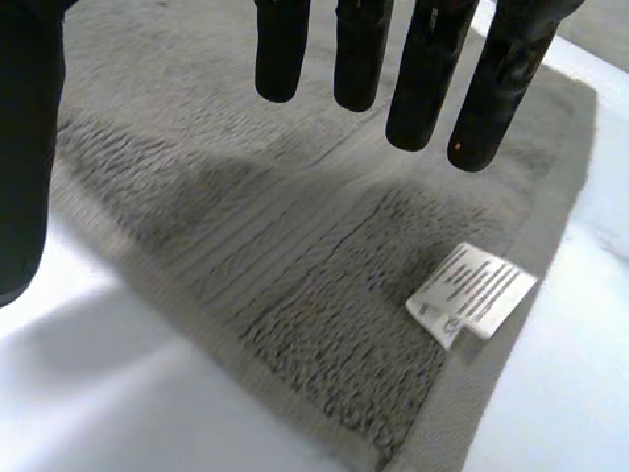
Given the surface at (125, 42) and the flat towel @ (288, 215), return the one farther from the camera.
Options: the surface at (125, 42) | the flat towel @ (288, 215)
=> the surface at (125, 42)
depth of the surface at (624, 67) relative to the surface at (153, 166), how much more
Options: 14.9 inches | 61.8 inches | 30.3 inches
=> 14.9 inches
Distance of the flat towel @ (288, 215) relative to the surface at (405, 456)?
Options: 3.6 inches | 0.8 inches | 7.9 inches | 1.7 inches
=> 3.6 inches
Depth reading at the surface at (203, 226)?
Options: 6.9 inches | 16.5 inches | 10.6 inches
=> 6.9 inches
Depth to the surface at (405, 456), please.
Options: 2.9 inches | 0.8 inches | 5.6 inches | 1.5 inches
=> 5.6 inches
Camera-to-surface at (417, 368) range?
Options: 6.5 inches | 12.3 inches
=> 6.5 inches
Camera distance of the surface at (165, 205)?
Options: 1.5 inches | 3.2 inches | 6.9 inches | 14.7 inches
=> 6.9 inches
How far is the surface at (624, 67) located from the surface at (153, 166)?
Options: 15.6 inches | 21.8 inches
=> 21.8 inches
